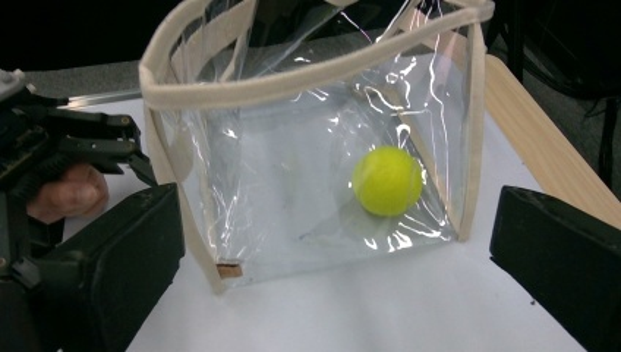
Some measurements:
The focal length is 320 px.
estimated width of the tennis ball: 6.7 centimetres
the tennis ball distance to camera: 29.1 centimetres
